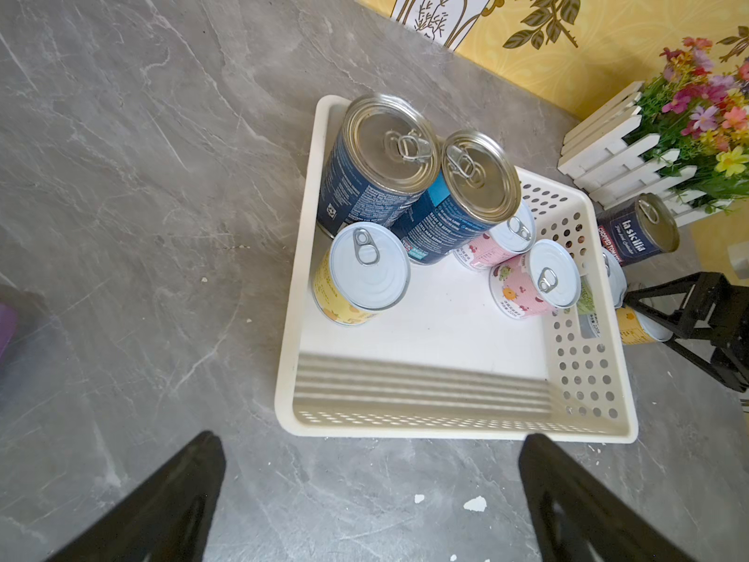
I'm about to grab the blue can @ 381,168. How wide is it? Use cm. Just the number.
8
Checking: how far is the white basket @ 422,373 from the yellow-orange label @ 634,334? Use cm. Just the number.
28
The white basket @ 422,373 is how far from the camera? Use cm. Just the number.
32
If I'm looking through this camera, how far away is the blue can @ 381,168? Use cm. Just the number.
24
